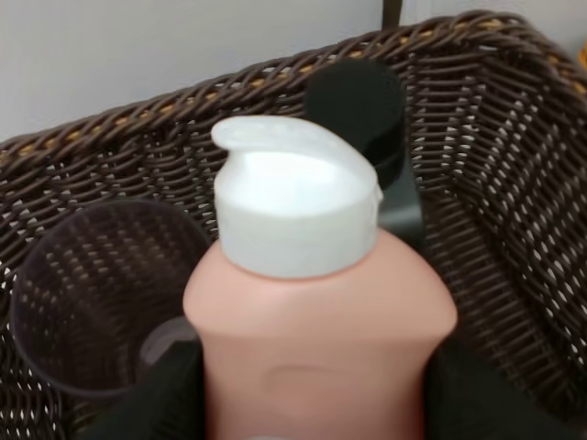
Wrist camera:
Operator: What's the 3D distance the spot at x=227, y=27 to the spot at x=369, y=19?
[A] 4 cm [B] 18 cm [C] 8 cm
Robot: C
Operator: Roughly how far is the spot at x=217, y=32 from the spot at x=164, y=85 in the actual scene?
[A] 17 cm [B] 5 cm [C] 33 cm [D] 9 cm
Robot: B
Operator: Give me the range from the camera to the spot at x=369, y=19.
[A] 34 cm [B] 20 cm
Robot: A
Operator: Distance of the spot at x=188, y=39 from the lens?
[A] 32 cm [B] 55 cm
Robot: A
